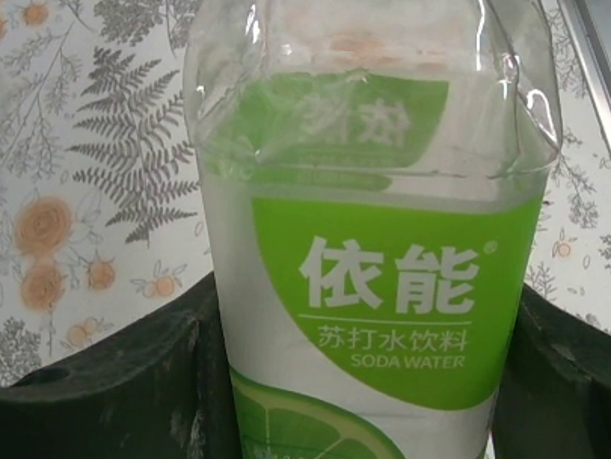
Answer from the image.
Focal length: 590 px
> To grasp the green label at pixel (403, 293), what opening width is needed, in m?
0.038 m or so.
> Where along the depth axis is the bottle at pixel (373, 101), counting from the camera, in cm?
It's about 8.5 cm away.
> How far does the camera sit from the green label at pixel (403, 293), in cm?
8.9 cm, roughly.
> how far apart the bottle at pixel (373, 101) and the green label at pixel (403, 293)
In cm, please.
Just about 2.9 cm.
